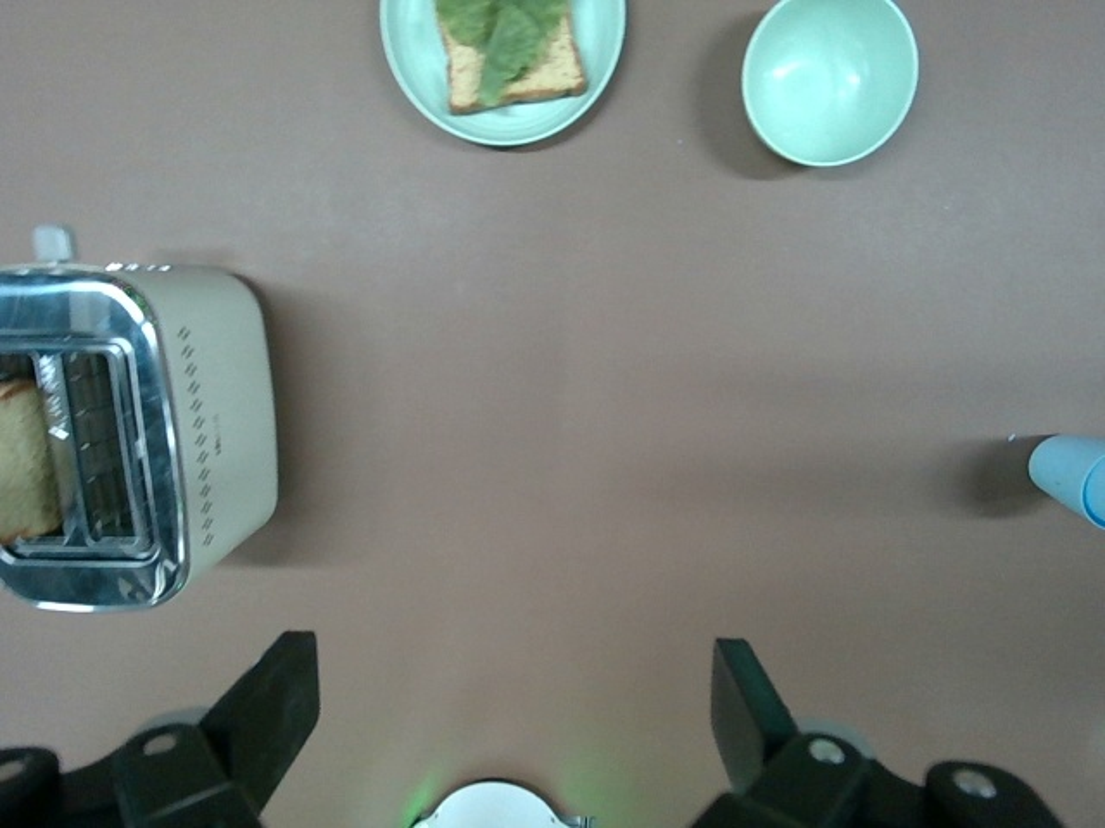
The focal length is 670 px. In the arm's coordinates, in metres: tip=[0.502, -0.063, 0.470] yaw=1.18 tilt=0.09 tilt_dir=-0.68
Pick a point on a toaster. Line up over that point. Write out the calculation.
Toaster: pixel (144, 357)
Spot straight below the gripper: (559, 402)
Error right in the image ≈ -0.278 m
Error up in the image ≈ 0.060 m
Image right, in the arm's axes = (cos(yaw), sin(yaw)) = (cos(1.18), sin(1.18)) = (0.381, 0.925)
Image up, in the arm's axes = (-sin(yaw), cos(yaw)) = (-0.925, 0.381)
Move = error right * image right + error up * image up = -0.278 * (0.381, 0.925) + 0.060 * (-0.925, 0.381) = (-0.161, -0.234) m
Goal = tip + move = (0.502, -0.063) + (-0.161, -0.234) = (0.341, -0.297) m
Length of the move = sqrt((-0.161)^2 + (-0.234)^2) = 0.284 m
Already lined up (within 0.02 m)? 0.284 >= 0.02, so no
